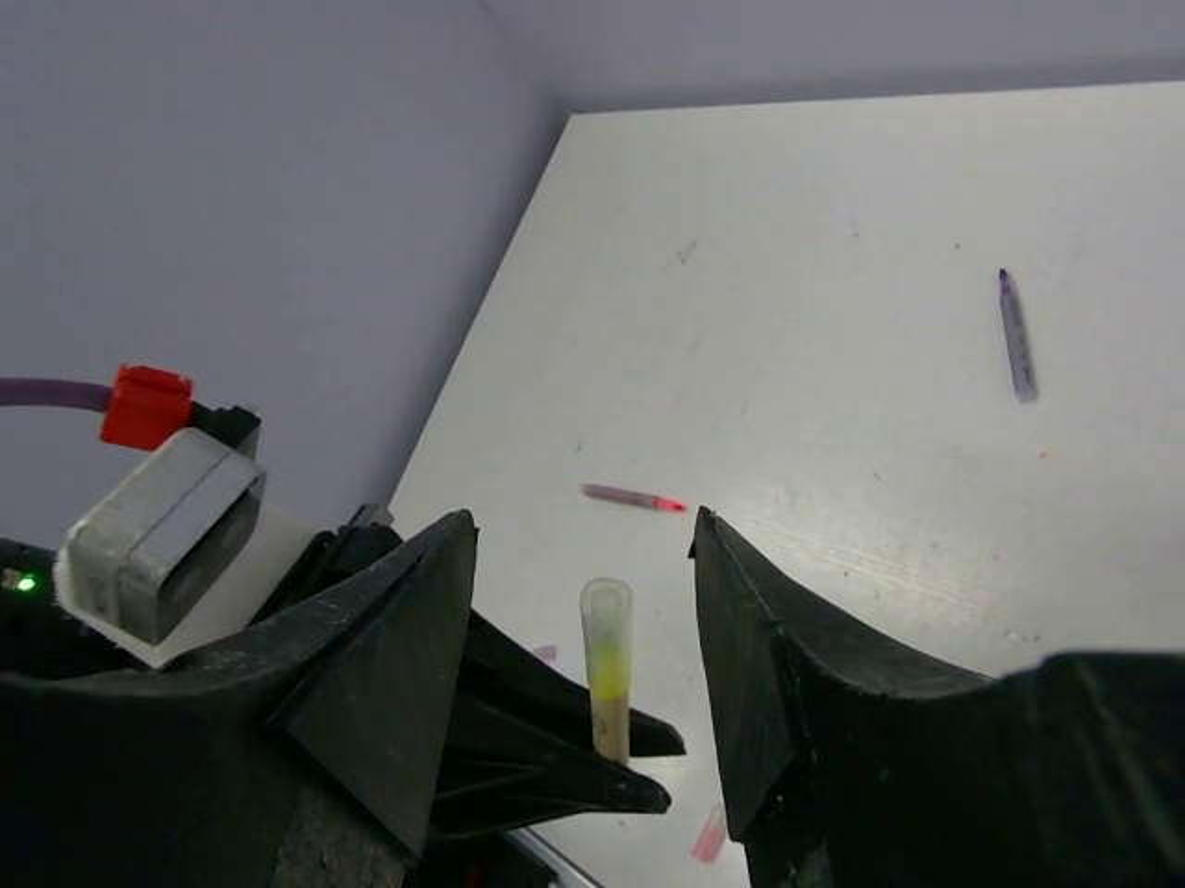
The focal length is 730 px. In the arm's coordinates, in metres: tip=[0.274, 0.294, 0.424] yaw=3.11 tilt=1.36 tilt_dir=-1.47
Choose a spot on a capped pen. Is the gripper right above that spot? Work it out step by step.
Capped pen: at (606, 678)
Spot straight below the gripper: (952, 705)
Offset right in the image ~ -0.026 m
Offset up in the image ~ -0.022 m, after correcting for the viewing angle (in raw pixels, the point is above the landing spot)
Image right, in the arm's axes = (cos(yaw), sin(yaw)) = (cos(3.11), sin(3.11)) = (-1.000, 0.032)
Image up, in the arm's axes = (-sin(yaw), cos(yaw)) = (-0.032, -1.000)
Move = offset right * image right + offset up * image up = -0.026 * (-1.000, 0.032) + (-0.022) * (-0.032, -1.000) = (0.027, 0.021) m
New position = tip + move = (0.274, 0.294) + (0.027, 0.021) = (0.301, 0.315) m
Length of the move = sqrt(0.027**2 + 0.021**2) = 0.034 m
Lined up (within 0.02 m)? 0.034 >= 0.02, so no
